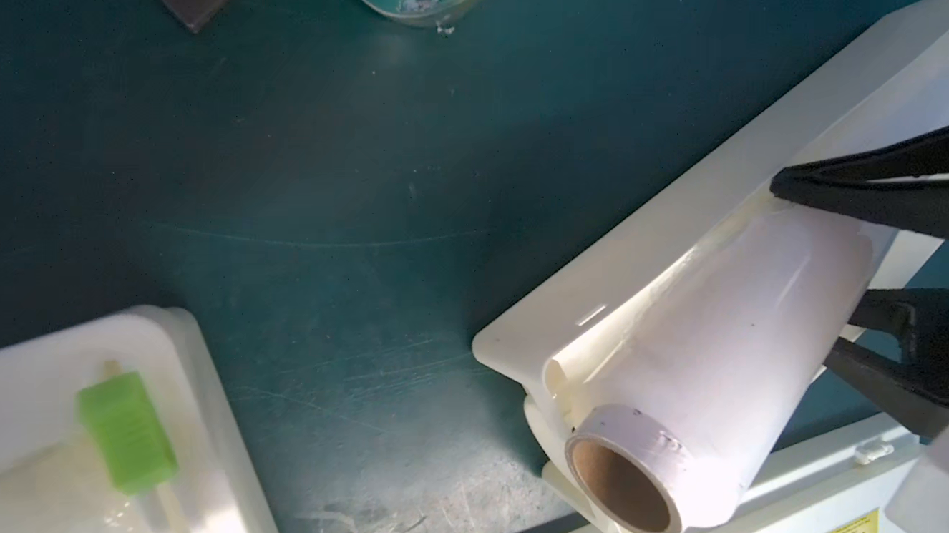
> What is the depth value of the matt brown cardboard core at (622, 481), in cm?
Approximately 15.1cm
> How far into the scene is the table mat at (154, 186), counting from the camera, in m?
Approximately 0.162m
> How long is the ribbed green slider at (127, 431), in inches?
Approximately 0.9in
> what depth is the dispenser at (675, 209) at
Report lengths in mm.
Approximately 208mm
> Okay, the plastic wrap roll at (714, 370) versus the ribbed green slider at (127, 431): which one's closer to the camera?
The ribbed green slider
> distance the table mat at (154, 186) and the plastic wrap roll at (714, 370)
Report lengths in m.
Approximately 0.190m
